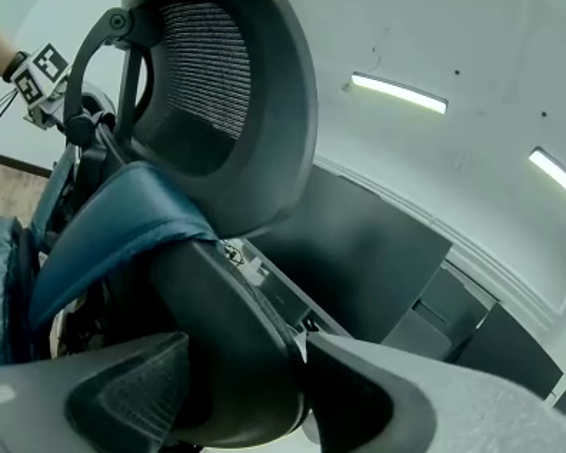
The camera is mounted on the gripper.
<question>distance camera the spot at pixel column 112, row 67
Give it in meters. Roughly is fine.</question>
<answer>1.32</answer>
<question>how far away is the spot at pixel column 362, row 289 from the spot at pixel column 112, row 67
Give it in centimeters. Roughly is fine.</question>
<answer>246</answer>
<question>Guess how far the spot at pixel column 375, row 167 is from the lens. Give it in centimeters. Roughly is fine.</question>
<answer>334</answer>
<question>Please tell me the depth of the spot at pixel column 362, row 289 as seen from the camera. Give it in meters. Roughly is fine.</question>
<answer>0.46</answer>
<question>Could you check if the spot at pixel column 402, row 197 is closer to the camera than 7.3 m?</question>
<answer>Yep</answer>
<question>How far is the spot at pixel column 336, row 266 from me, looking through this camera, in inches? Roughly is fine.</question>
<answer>20</answer>
